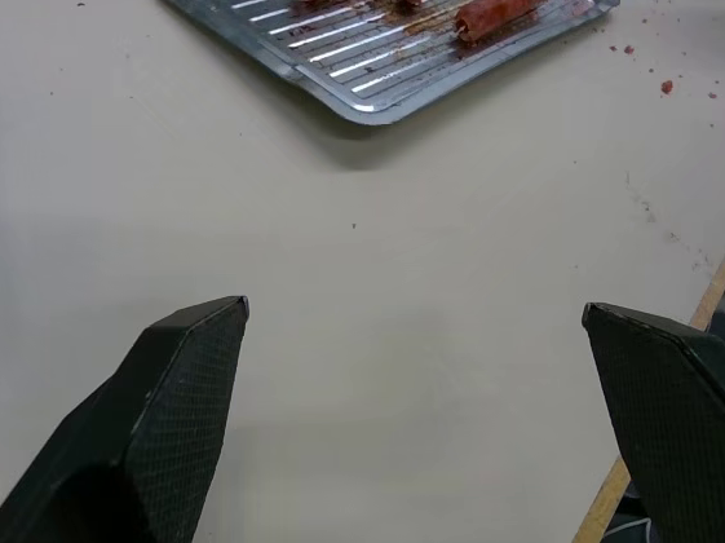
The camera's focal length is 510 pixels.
Estimate depth: pixel (359, 438). Reply in plain English. Pixel (359, 438) sits about 0.128 m away.
Tell me by how much pixel (397, 520) is farther from the camera than pixel (681, 393). Reply in plain English. 0.050 m farther.
Looking at this photo, what's the depth of pixel (281, 0)? Reply in plain English. It's 0.234 m away.
Distance from camera: which is greater, pixel (171, 476) or pixel (384, 118)? Reply in plain English. Pixel (384, 118) is further away.
distance camera pixel (173, 394)
Reply in plain English. Looks like 0.068 m.
